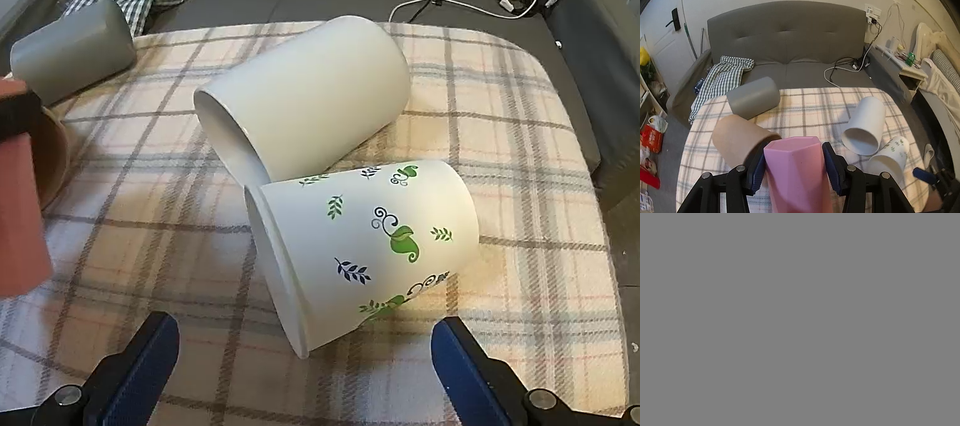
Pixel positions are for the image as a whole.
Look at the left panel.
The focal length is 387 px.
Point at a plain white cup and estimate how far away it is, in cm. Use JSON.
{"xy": [307, 95], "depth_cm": 16.7}
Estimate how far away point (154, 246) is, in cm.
20.2
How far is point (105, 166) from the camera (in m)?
0.240
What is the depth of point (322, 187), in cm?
13.6
